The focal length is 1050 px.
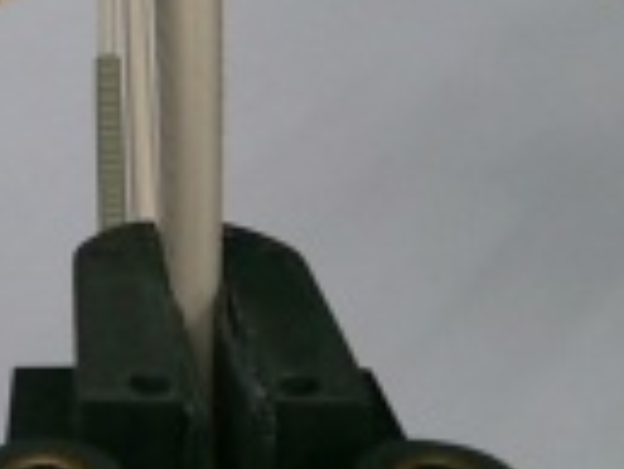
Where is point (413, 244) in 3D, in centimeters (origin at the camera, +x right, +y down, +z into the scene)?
(4.0, 0.4, 47.0)

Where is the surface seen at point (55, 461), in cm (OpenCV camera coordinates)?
(-1.8, 1.6, 7.1)

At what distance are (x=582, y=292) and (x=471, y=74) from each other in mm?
144

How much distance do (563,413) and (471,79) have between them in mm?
199

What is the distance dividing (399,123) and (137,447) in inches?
17.89

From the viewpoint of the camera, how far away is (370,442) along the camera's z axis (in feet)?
0.267

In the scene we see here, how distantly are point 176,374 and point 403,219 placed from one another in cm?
40.1

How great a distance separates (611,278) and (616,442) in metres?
0.083

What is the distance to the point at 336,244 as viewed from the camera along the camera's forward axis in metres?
0.463

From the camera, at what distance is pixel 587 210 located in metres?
0.500

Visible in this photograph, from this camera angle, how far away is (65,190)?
45.8cm

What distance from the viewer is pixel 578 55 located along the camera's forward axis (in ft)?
1.905

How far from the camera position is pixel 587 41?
59.1 cm

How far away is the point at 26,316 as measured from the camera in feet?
1.334

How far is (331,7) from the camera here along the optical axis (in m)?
0.585

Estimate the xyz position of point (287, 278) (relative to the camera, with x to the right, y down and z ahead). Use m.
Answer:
(-0.003, 0.004, 0.098)

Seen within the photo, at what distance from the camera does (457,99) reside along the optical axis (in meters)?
0.543
